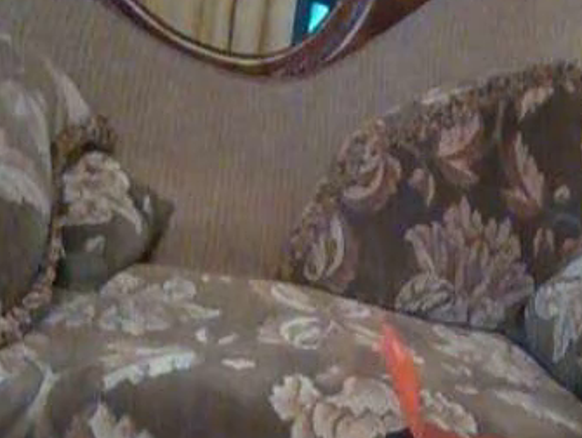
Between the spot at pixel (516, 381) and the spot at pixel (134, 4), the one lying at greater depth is the spot at pixel (134, 4).
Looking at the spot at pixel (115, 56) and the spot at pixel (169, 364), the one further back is the spot at pixel (115, 56).
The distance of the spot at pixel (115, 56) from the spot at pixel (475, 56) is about 2.8 feet.
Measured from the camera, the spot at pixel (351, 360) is 2.7 feet away.
